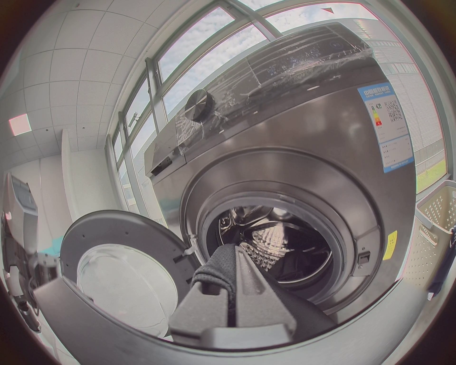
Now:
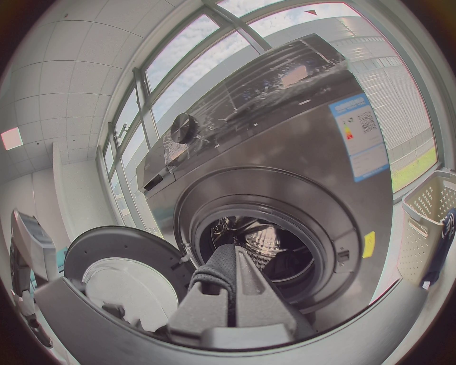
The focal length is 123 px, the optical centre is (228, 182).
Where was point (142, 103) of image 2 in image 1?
[154, 92]
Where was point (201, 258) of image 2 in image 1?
[207, 251]
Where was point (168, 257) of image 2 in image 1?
[171, 248]
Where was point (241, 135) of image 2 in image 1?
[264, 112]
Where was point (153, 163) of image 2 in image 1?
[163, 145]
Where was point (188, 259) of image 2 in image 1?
[192, 252]
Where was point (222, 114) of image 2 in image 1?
[244, 89]
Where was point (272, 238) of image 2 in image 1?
[279, 237]
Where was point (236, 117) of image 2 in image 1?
[260, 92]
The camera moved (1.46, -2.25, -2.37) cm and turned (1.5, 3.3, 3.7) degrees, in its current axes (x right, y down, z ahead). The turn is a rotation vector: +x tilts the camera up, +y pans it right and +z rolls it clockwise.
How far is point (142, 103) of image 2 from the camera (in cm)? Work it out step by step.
In image 1: (154, 92)
Lens distortion: too large to triangulate
Depth: about 130.2 cm
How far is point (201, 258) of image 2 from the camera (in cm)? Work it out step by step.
In image 1: (207, 251)
Lens distortion: too large to triangulate
Depth: about 31.2 cm
